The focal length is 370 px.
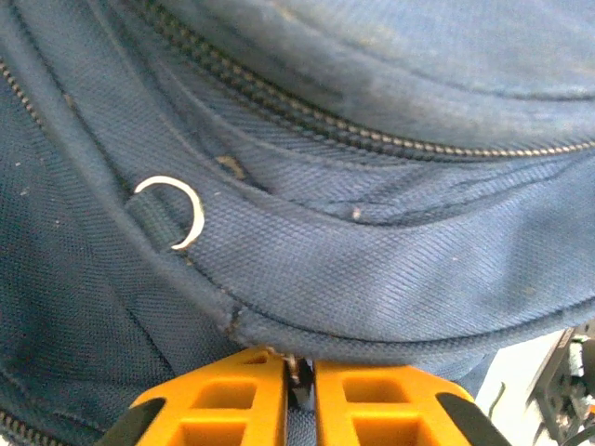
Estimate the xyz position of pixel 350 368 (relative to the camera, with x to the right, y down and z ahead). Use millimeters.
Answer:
(11, 29, 73)

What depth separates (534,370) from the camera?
13.84 inches

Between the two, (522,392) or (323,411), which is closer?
(323,411)

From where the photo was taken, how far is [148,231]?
3.12 inches

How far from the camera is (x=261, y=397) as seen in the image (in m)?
0.064

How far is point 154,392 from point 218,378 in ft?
0.039

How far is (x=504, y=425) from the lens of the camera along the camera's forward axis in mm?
304

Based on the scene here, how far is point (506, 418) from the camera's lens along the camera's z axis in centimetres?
30.7

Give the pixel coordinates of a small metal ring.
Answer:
(172,212)

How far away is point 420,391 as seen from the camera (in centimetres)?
6.4

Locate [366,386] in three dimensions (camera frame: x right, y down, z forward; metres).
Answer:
(0.014, 0.032, 0.072)

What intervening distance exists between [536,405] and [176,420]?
0.412 metres

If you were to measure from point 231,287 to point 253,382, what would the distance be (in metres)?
0.021

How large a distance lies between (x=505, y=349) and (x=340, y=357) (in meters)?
0.317

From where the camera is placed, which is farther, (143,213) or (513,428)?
(513,428)

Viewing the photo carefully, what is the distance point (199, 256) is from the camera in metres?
0.080

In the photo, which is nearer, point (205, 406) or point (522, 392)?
point (205, 406)

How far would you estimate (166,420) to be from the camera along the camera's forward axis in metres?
0.058
